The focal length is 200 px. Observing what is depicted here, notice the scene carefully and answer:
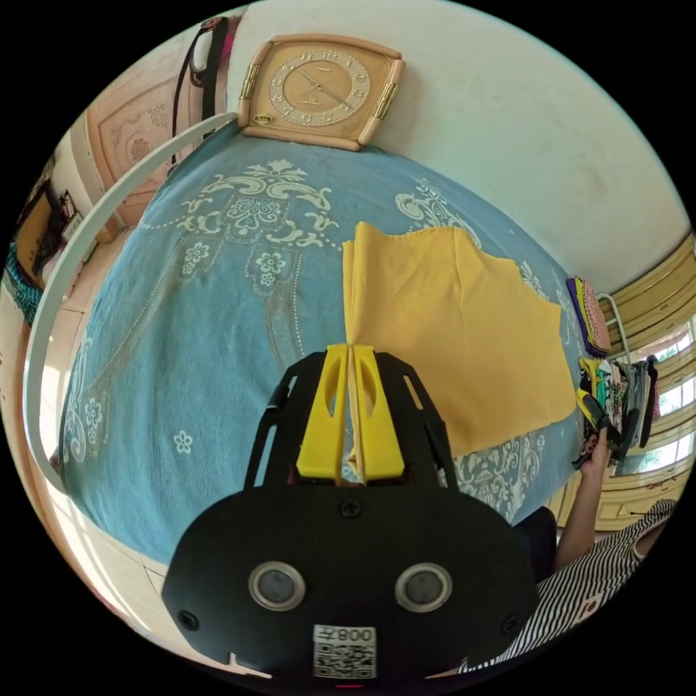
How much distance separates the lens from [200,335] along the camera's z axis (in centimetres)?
20.8

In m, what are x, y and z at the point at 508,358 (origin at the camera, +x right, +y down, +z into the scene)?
(0.306, 0.008, 0.327)

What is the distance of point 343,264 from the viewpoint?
0.286 meters

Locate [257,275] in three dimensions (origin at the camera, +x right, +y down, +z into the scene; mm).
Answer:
(-128, -108, 250)

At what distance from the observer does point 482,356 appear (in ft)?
1.010

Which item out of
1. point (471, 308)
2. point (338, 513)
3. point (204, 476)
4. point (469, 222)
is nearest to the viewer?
point (338, 513)

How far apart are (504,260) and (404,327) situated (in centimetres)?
42.0

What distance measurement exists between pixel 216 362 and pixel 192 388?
0.141 feet

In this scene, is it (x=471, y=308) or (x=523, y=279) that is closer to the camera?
(x=471, y=308)

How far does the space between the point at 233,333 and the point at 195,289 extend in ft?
0.299

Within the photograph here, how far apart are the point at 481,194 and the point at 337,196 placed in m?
0.690

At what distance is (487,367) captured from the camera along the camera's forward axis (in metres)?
0.304

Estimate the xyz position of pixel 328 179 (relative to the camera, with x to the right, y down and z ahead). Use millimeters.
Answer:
(-48, -383, 349)

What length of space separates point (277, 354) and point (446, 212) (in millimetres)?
557

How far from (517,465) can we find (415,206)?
611mm

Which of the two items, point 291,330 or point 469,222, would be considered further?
point 469,222

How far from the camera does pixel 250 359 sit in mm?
219

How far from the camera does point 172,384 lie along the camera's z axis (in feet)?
0.596

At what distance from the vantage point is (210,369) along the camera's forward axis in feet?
0.662

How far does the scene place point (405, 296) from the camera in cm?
29.5

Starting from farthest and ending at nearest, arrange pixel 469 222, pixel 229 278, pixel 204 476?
pixel 469 222, pixel 229 278, pixel 204 476

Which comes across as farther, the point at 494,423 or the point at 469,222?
the point at 469,222

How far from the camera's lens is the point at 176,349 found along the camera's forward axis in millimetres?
193
